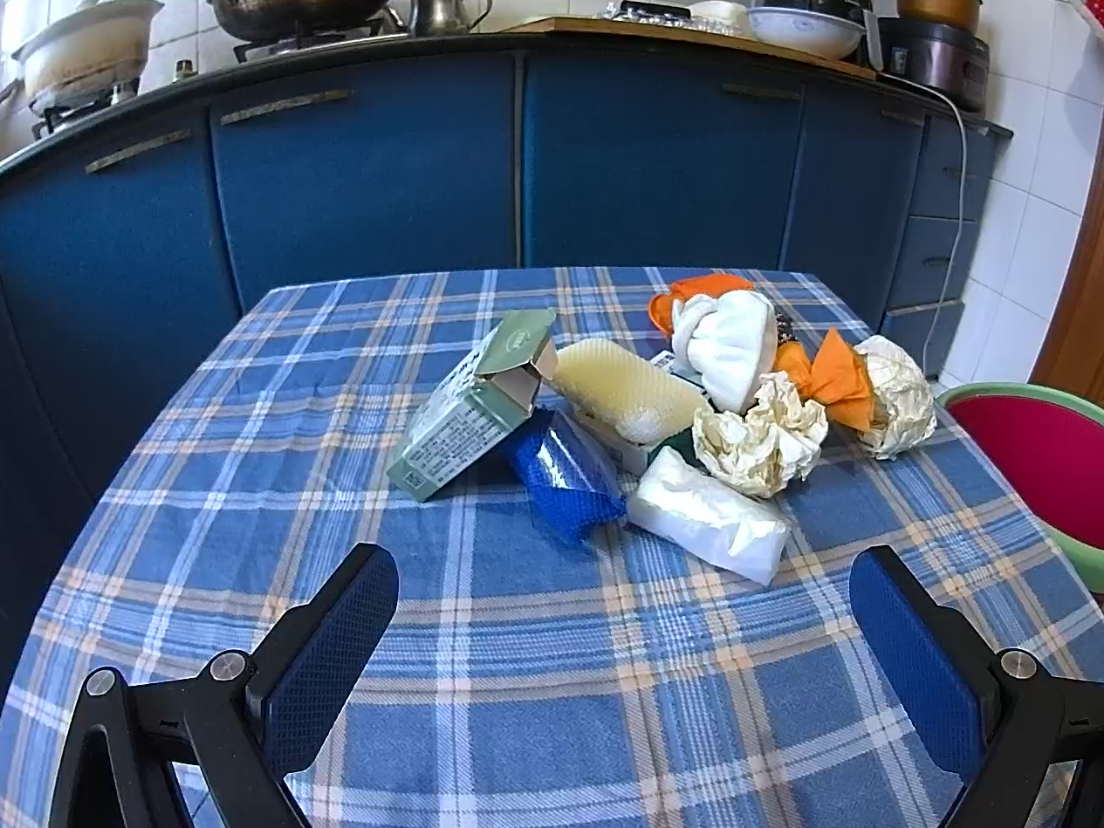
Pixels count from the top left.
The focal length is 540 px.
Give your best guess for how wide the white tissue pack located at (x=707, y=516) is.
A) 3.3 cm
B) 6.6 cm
A
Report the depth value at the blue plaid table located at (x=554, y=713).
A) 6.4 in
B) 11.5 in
A
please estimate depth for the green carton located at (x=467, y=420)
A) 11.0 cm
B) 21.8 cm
B
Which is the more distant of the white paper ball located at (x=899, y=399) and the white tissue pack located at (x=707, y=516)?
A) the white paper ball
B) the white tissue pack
A
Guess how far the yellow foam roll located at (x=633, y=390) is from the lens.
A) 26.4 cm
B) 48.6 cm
A
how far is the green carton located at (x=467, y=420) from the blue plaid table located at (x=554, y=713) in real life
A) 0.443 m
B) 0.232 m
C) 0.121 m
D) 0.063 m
C
